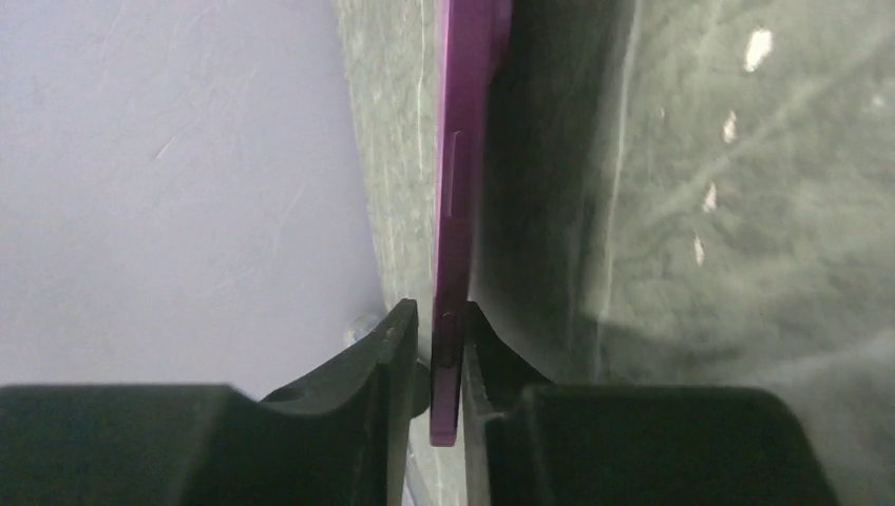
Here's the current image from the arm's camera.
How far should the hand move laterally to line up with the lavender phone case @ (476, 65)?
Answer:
right: 1.0cm
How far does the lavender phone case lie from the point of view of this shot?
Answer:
~8.6cm
